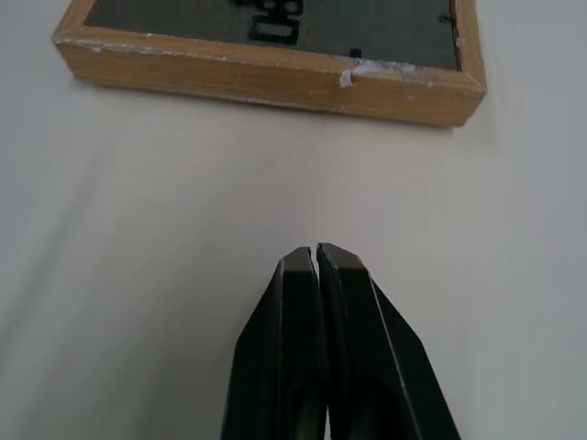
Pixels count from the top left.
> Report the depth value at pixel (79, 166). Don't use digits.
One hundred thirty millimetres
> Report the depth value at pixel (351, 258). Don't use digits.
Eighty-one millimetres
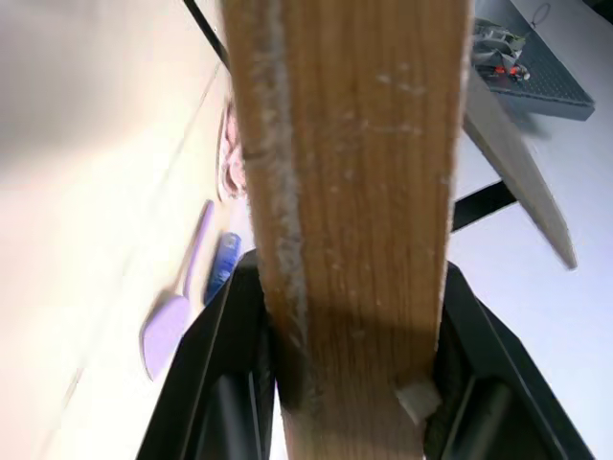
> Report the depth value at pixel (362, 202). Don't use digits.
Fifty-six millimetres
> Report the depth value at pixel (418, 379). Don't use digits.
Sixty-six millimetres
